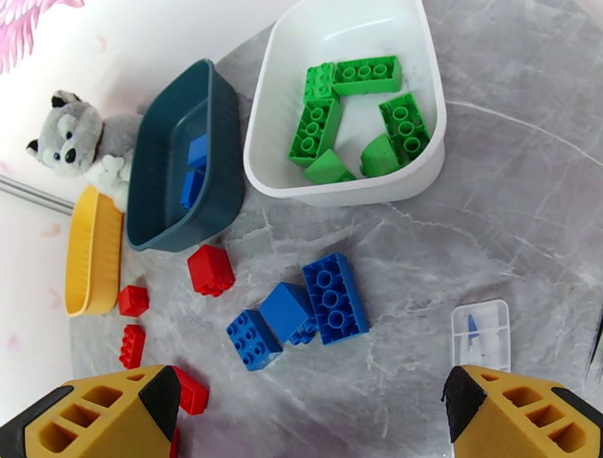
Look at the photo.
> Relative to the camera, is the spot at x=273, y=10 nearer than the green bricks at x=322, y=131?
no
> Give me the depth of the spot at x=496, y=82. Round it.
9 inches
> How far away from the viewer does the spot at x=133, y=46 sit? Round it.
15 inches
> Which is the far one, the spot at x=445, y=257 or the spot at x=168, y=23?
the spot at x=168, y=23
